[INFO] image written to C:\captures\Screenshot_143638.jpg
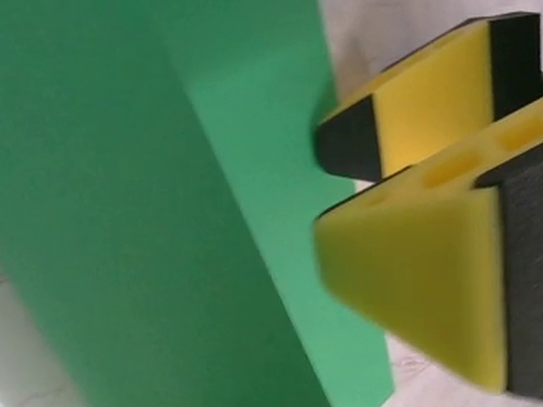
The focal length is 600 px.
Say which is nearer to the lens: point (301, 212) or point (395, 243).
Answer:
point (395, 243)
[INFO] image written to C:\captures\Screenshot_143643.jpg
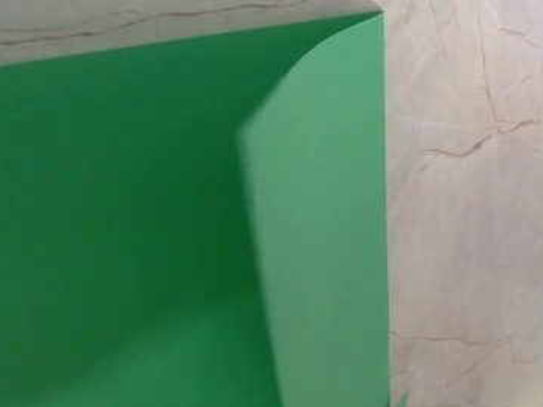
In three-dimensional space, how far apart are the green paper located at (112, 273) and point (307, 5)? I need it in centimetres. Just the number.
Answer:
6.1
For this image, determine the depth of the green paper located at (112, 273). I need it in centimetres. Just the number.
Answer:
10.5
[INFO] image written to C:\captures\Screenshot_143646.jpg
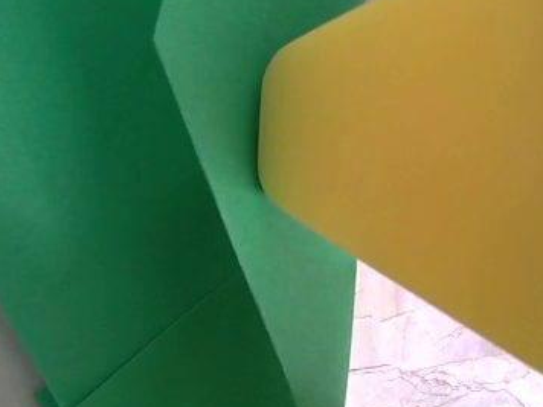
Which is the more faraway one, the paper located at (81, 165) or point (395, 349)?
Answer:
point (395, 349)
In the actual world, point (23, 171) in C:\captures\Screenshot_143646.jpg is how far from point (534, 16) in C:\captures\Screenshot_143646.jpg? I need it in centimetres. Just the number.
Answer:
5.6
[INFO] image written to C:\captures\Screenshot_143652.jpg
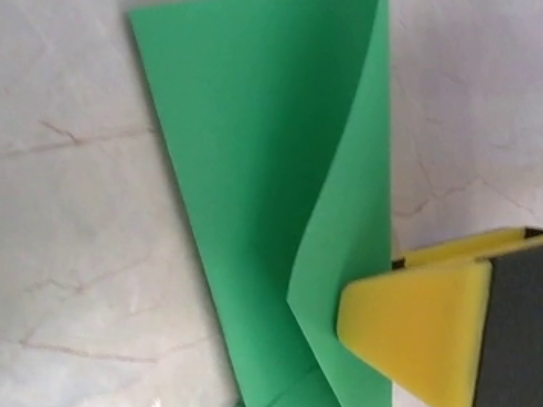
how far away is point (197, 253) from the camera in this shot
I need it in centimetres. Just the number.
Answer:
14.3
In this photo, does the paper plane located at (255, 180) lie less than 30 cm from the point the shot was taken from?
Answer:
yes
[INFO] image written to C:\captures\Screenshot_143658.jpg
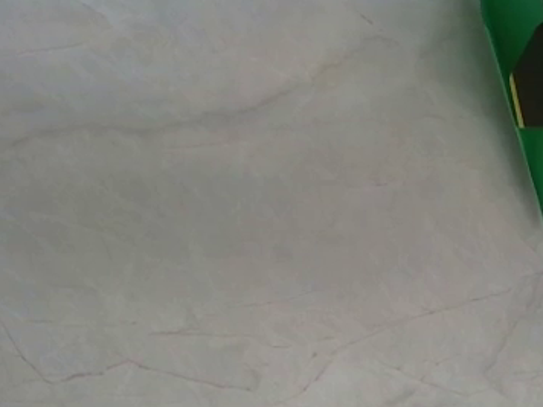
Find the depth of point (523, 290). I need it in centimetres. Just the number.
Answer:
35.8
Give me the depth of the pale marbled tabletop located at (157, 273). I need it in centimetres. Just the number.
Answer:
29.6
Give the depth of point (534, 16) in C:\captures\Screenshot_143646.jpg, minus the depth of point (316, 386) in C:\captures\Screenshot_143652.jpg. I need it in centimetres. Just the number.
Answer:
-12.7
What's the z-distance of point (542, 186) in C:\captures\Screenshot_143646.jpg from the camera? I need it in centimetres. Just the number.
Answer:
3.8
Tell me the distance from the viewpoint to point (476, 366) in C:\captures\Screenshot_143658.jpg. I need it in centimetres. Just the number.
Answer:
32.9
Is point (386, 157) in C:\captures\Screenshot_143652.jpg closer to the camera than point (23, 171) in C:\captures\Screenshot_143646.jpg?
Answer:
no
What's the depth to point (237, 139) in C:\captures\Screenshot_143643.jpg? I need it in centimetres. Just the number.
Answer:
11.3
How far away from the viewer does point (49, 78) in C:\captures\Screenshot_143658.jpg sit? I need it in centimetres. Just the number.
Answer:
31.7
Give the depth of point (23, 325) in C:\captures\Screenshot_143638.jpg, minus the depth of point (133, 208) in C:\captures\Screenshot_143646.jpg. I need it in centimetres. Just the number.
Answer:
5.0
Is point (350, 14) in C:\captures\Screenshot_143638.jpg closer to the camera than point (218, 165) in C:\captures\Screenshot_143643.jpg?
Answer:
no
